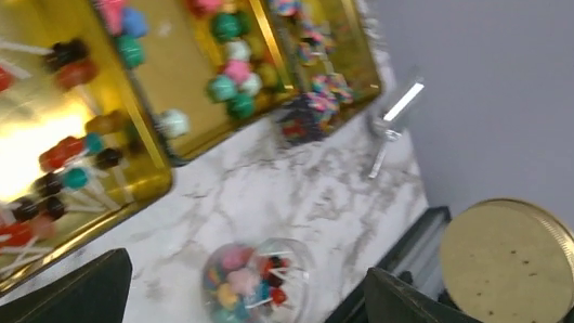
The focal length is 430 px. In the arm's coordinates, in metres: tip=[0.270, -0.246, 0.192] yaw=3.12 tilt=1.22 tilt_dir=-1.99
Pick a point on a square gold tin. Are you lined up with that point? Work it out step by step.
Square gold tin: pixel (27, 1)
Spot straight below the gripper: (51, 286)
Gap right in the image ≈ -0.034 m
Gap up in the image ≈ 0.181 m
Image right, in the arm's axes = (cos(yaw), sin(yaw)) = (cos(3.12), sin(3.12)) = (-1.000, 0.022)
Image up, in the arm's axes = (-sin(yaw), cos(yaw)) = (-0.022, -1.000)
Move = gap right × image right + gap up × image up = -0.034 × (-1.000, 0.022) + 0.181 × (-0.022, -1.000) = (0.030, -0.182) m
Goal = tip + move = (0.270, -0.246) + (0.030, -0.182) = (0.300, -0.428) m
Length of the move = √(0.030² + (-0.182)²) = 0.184 m
Lined up (within 0.02 m)? 0.184 ≥ 0.02, so no
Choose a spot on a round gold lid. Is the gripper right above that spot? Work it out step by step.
Round gold lid: pixel (516, 267)
Spot straight below the gripper: (51, 286)
Gap right in the image ≈ 0.165 m
Gap up in the image ≈ 0.011 m
Image right, in the arm's axes = (cos(yaw), sin(yaw)) = (cos(3.12), sin(3.12)) = (-1.000, 0.022)
Image up, in the arm's axes = (-sin(yaw), cos(yaw)) = (-0.022, -1.000)
Move = gap right × image right + gap up × image up = 0.165 × (-1.000, 0.022) + 0.011 × (-0.022, -1.000) = (-0.165, -0.007) m
Goal = tip + move = (0.270, -0.246) + (-0.165, -0.007) = (0.105, -0.253) m
Length of the move = √((-0.165)² + (-0.007)²) = 0.165 m
Lined up (within 0.02 m)? 0.165 ≥ 0.02, so no
